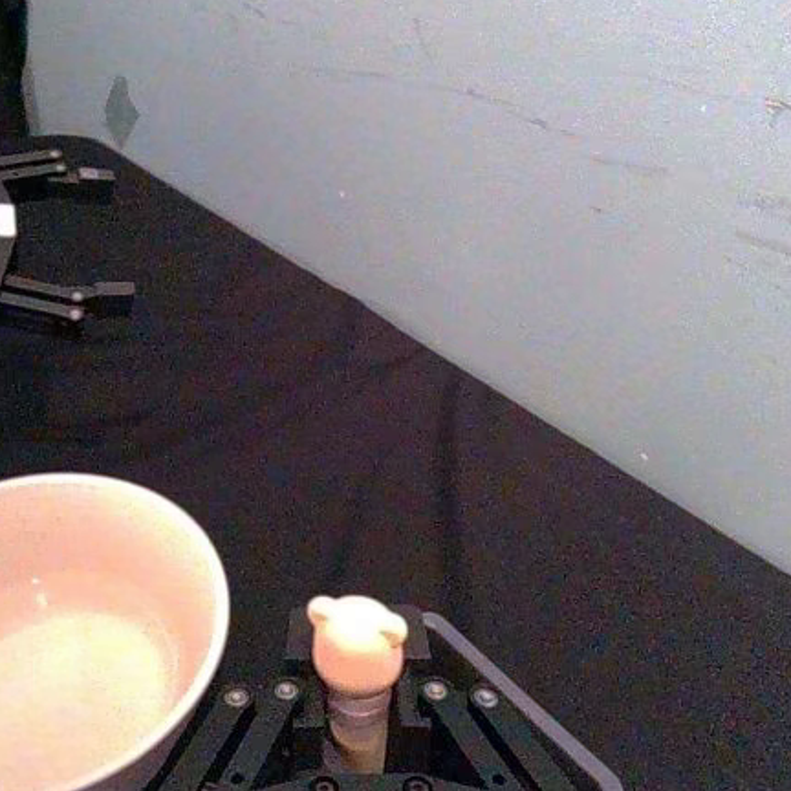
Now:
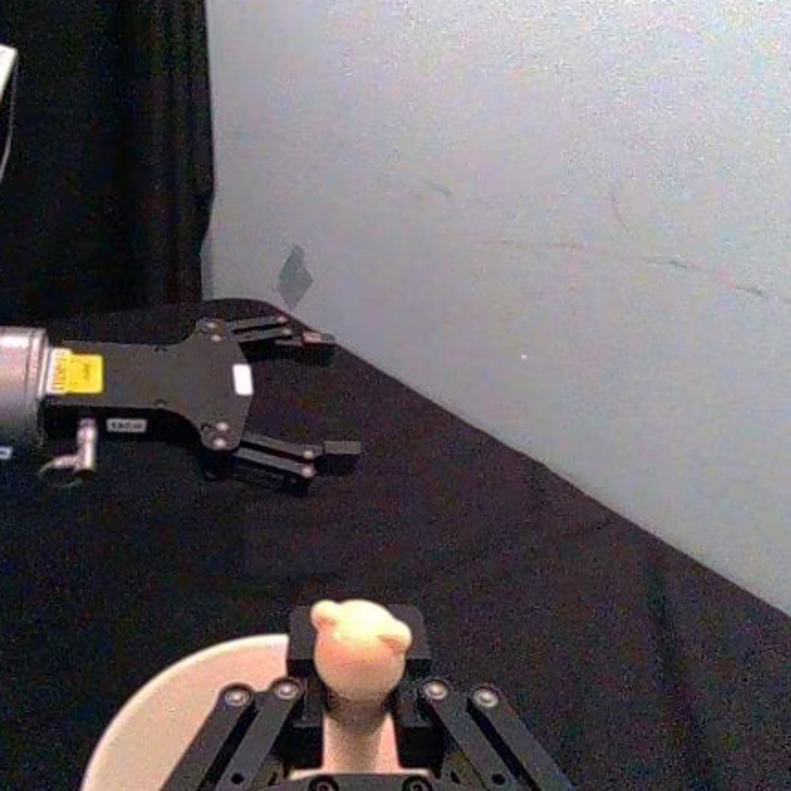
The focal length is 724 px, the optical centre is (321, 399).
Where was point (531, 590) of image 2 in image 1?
[332, 419]
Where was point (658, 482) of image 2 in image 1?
[458, 313]
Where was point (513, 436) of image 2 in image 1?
[334, 274]
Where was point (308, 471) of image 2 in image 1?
[76, 313]
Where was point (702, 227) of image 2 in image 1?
[494, 55]
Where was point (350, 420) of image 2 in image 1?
[173, 263]
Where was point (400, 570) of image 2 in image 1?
[208, 407]
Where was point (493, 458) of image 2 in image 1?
[313, 297]
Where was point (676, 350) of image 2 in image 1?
[472, 183]
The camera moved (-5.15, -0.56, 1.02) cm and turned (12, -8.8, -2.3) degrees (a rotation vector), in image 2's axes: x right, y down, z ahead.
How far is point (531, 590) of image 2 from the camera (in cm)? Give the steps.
In image 1: (332, 419)
Lens distortion: small
With the camera's turn undone = (332, 419) rotated by (-12, 8.8, 2.3) degrees = (443, 578)
Parallax in x = 443 − 531 = -88 px
Pixels from centre = 443 − 321 = 122 px
Depth = (focal length × move right − pixels from centre × move ahead) / parallax = (724 × (-5.15) − 122 × 1.02) / (-88) = (-3728.6 − 124.44) / (-88) = -3853.04 / (-88) = 43.8 cm
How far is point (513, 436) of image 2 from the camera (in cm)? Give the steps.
In image 1: (334, 274)
Lens distortion: small
With the camera's turn undone = (334, 274) rotated by (-12, 8.8, 2.3) degrees = (448, 429)
Parallax in x = 448 − 513 = -65 px
Pixels from centre = 448 − 321 = 127 px
Depth = (focal length × move right − pixels from centre × move ahead) / parallax = (724 × (-5.15) − 127 × 1.02) / (-65) = (-3728.6 − 129.54) / (-65) = -3858.14 / (-65) = 59.4 cm
